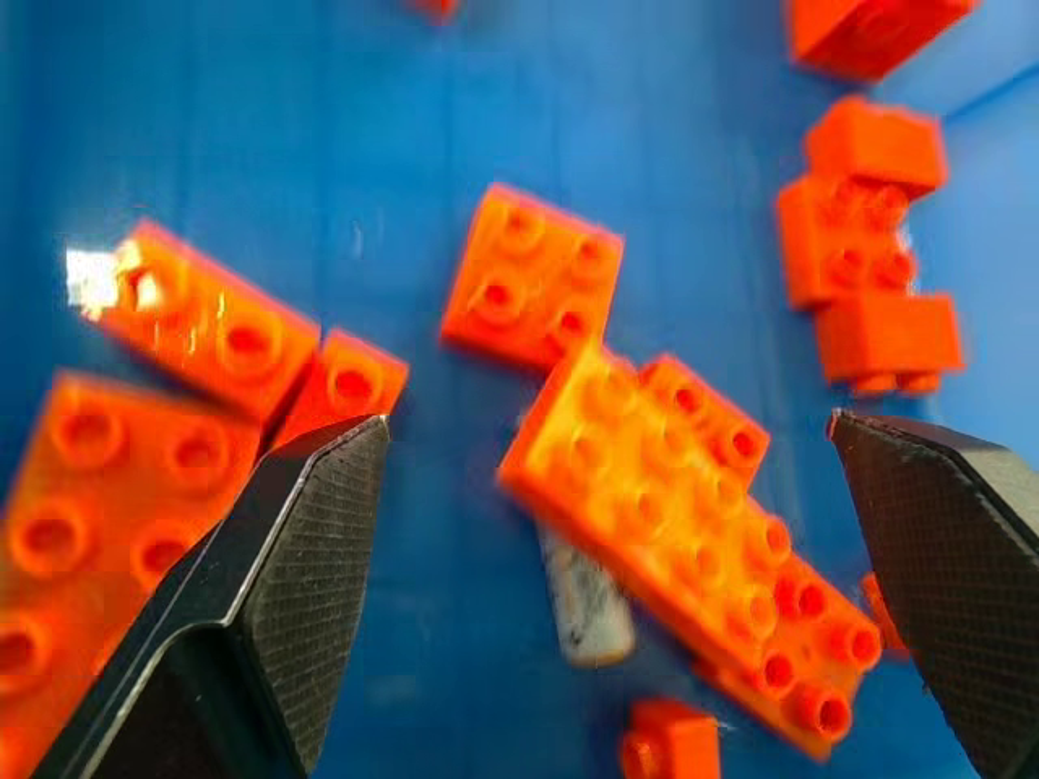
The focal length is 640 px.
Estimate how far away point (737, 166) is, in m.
0.178
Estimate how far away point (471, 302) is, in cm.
12.9
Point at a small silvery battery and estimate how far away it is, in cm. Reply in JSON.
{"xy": [580, 604], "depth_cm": 12.5}
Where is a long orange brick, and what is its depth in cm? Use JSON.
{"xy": [698, 546], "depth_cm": 12.2}
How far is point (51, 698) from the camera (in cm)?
8.8
